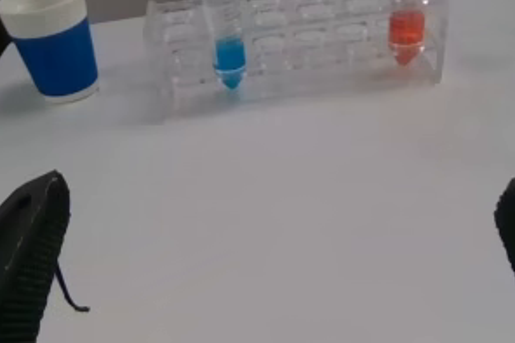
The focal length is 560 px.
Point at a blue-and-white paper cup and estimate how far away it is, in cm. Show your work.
Pixel: (40, 13)
Endpoints: (17, 48), (89, 36)
Size in the image = sqrt((89 - 17)^2 + (48 - 36)^2) = 73 px
True size: about 6.3 cm
Depth = focal length * true size / size in the image = 560 * 6.3 / 73 = 48.3 cm
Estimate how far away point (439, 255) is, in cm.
32.4
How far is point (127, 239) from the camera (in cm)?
37.1
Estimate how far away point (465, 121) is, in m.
0.419
